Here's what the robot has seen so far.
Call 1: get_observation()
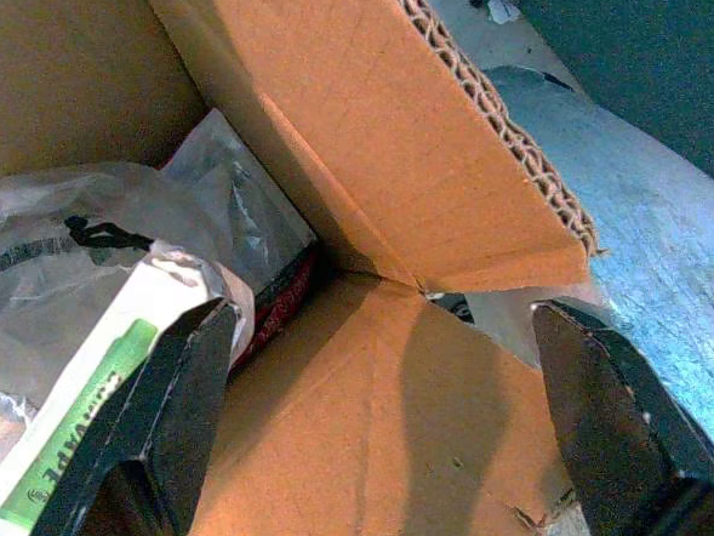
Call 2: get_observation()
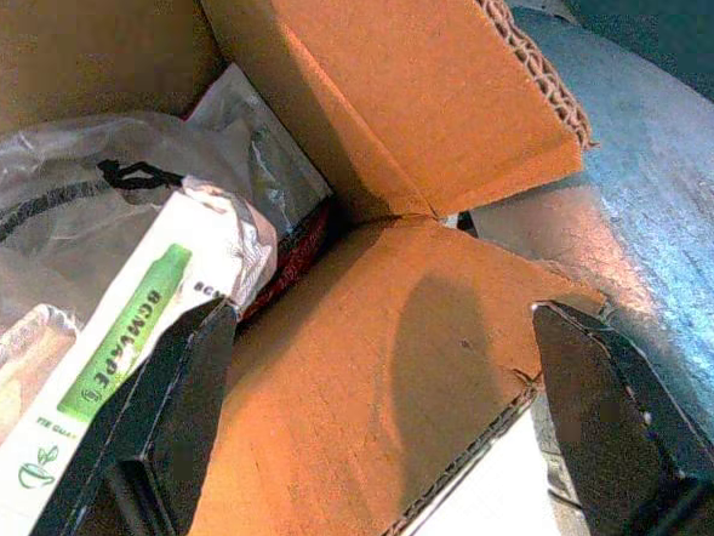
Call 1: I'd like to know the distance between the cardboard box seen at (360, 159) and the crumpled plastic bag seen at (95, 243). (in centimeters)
Approx. 16.1 centimetres
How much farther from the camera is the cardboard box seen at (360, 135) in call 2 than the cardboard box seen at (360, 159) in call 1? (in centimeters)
6.2 centimetres
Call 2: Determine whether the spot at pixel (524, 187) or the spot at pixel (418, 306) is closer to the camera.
The spot at pixel (524, 187)
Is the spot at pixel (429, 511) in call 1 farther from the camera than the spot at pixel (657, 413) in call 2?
Yes
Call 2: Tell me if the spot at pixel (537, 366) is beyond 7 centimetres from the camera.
Yes
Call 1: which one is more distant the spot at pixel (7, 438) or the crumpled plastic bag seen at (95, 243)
The crumpled plastic bag seen at (95, 243)
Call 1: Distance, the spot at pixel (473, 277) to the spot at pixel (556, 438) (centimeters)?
Approx. 5.4 centimetres
